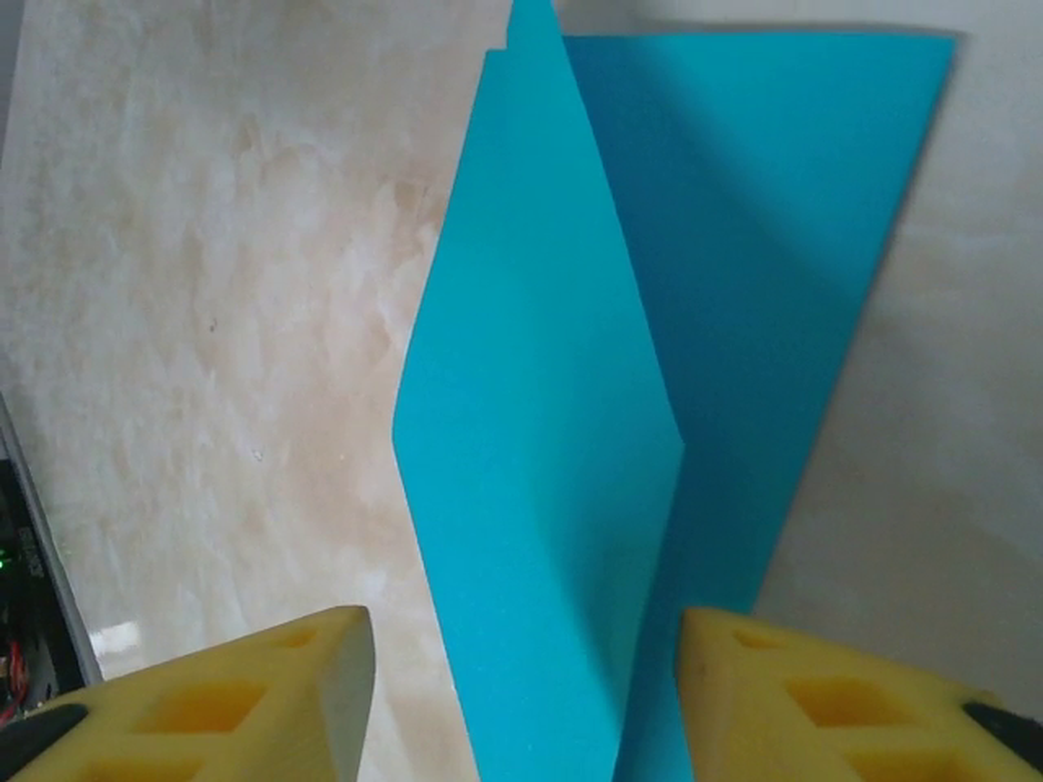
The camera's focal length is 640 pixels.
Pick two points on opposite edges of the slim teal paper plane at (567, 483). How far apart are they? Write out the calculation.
Physical size ≈ 15.1 cm
Opposite edges: (473, 747), (728, 33)
Size in the image = √((728 - 473)² + (747 - 33)²) = 758 px
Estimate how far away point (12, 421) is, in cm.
42.8
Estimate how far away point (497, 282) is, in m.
0.135
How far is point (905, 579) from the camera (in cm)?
9.1
